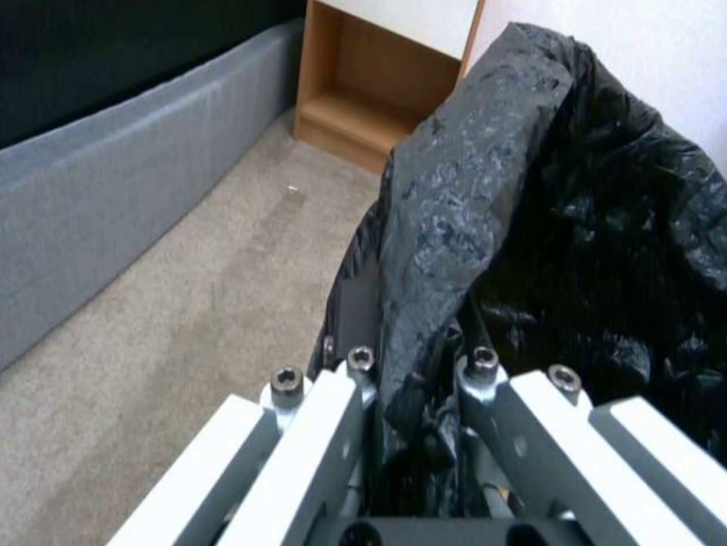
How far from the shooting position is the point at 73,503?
39.2 cm

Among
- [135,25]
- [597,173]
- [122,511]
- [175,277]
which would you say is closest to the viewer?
[597,173]

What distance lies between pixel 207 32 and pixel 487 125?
2.349 feet

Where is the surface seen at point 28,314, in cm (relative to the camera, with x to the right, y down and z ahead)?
(-41.4, 3.8, 45.9)

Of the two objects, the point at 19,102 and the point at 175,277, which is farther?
the point at 175,277

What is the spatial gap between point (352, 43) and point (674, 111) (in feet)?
3.13

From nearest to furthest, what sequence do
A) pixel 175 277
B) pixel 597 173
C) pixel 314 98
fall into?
pixel 597 173, pixel 175 277, pixel 314 98

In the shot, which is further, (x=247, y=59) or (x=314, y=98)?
(x=314, y=98)

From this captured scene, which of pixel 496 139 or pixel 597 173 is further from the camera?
pixel 597 173

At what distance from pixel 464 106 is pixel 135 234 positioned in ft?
2.02

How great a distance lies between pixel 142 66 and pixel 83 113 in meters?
0.11

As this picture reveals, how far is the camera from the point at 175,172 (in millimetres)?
649

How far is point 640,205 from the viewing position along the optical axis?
18.9 cm

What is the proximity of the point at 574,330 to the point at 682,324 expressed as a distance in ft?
0.16

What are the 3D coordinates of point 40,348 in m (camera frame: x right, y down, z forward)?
(-0.420, 0.074, 0.483)

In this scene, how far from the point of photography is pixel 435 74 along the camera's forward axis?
1149 millimetres

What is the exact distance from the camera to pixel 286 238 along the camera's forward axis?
75.6cm

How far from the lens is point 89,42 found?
0.46 metres

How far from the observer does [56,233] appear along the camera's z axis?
1.526 ft

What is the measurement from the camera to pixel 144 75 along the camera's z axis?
22.26 inches

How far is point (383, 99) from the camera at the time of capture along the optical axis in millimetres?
1198

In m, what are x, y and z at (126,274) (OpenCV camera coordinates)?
(-0.381, 0.002, 0.597)

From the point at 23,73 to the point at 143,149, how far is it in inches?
6.55
